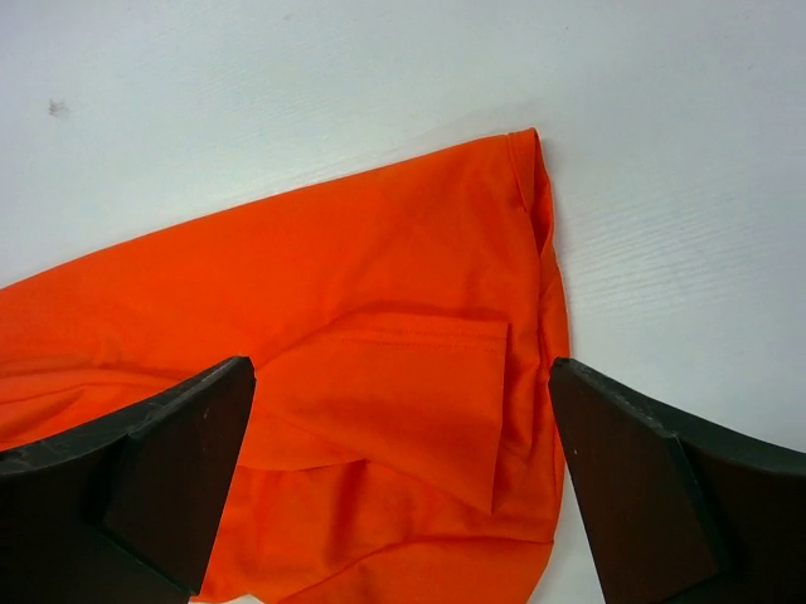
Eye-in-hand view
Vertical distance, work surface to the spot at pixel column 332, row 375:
0.025 metres
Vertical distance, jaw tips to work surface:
0.149 metres
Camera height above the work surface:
0.293 metres
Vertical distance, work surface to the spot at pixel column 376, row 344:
0.017 metres
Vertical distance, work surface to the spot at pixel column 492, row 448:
0.032 metres
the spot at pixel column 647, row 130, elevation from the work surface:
0.000 metres
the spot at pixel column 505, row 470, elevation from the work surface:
0.019 metres
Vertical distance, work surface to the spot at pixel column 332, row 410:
0.028 metres
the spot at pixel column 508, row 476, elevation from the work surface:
0.017 metres
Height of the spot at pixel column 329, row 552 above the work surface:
0.024 metres
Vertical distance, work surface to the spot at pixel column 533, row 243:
0.017 metres
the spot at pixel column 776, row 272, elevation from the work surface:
0.000 metres
